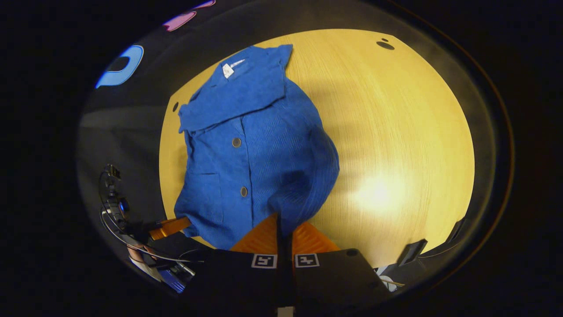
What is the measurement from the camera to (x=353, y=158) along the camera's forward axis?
0.672ft

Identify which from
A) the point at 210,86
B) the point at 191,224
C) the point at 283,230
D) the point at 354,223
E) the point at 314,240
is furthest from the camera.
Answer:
the point at 210,86

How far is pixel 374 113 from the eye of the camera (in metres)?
0.19

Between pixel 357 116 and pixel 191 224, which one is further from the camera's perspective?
pixel 191 224

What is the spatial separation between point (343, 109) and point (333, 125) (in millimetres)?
40

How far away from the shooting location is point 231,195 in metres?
0.28

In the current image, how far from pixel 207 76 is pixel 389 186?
0.67 meters

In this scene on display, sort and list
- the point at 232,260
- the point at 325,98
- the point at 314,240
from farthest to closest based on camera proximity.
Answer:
the point at 325,98 → the point at 314,240 → the point at 232,260

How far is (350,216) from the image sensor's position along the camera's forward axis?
19.8 centimetres

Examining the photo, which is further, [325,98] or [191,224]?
[191,224]

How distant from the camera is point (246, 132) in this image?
0.28 meters

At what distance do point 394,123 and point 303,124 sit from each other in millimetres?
165

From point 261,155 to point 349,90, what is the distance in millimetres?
223

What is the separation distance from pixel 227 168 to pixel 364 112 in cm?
29.4

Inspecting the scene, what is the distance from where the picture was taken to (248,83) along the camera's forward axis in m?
0.29

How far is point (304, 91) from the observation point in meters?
0.25

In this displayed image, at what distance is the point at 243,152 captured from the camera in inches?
10.68

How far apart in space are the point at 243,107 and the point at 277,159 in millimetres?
147

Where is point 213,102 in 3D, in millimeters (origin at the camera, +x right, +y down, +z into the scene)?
(-191, -186, 326)

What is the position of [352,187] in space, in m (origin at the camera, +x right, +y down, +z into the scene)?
(0.113, 0.047, 0.202)

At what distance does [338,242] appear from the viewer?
20.0 cm

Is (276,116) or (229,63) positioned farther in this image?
(229,63)

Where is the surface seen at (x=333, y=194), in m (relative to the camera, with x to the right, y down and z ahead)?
(0.083, 0.060, 0.213)
